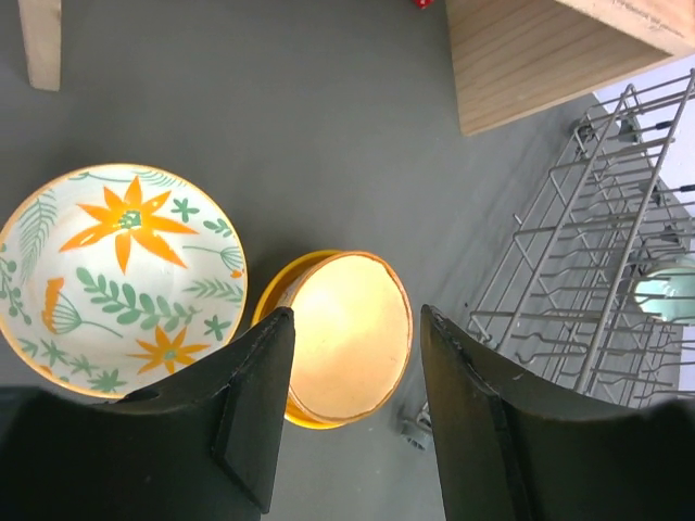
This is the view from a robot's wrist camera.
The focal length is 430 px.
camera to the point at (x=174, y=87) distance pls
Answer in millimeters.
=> 297 millimeters
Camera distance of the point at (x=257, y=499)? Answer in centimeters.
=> 9.9 centimeters
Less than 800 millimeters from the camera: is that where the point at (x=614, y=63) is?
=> yep
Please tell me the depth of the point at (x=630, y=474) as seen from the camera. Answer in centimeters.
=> 3.9 centimeters
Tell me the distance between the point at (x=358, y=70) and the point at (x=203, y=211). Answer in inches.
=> 8.9 inches
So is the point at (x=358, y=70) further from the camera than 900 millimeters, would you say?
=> nope
